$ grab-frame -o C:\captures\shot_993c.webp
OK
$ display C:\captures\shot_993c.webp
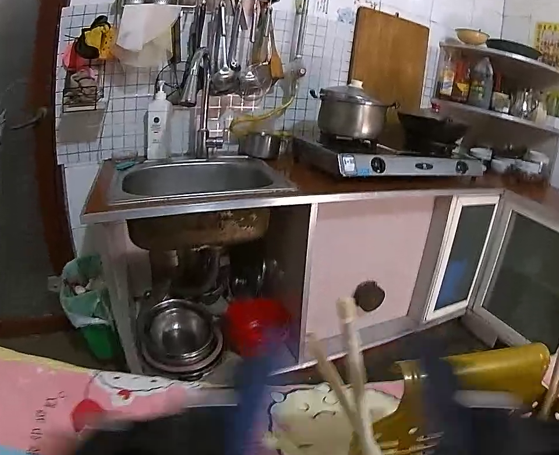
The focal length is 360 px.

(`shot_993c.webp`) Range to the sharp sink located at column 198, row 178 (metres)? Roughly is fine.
about 1.1 m
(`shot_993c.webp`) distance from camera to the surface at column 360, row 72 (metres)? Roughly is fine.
about 1.5 m
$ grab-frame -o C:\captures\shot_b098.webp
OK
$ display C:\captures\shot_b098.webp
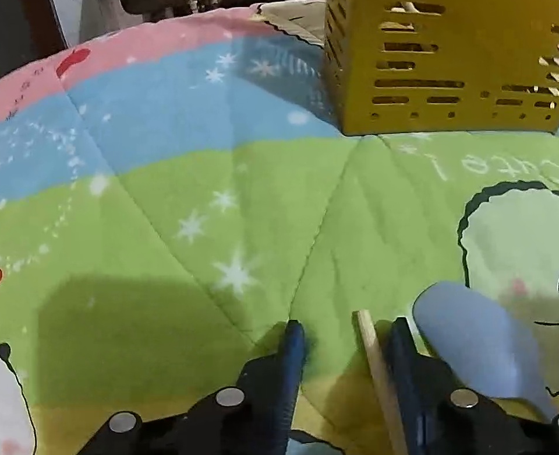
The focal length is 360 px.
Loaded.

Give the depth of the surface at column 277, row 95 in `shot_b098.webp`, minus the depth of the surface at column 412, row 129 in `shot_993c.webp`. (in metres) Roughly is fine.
-1.1 m
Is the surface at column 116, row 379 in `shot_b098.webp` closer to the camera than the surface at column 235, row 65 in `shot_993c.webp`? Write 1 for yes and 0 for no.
1
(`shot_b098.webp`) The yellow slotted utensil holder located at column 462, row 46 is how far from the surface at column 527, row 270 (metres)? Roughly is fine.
about 0.1 m
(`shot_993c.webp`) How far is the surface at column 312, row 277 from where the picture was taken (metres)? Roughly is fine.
about 1.2 m
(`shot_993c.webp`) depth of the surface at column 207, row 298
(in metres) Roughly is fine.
about 1.3 m
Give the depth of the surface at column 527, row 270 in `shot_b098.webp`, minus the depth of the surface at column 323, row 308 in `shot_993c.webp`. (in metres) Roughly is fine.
-1.1 m
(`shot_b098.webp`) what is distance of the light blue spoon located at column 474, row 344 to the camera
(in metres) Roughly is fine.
about 0.1 m
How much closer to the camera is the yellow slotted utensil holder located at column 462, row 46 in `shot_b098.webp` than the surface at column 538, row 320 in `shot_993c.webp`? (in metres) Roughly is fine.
1.0 m
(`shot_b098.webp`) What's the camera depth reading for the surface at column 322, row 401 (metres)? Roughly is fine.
about 0.1 m
